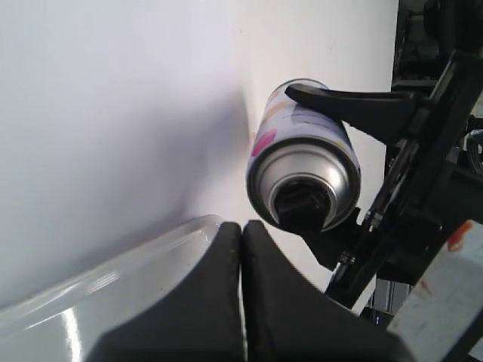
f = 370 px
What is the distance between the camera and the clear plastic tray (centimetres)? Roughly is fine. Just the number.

20

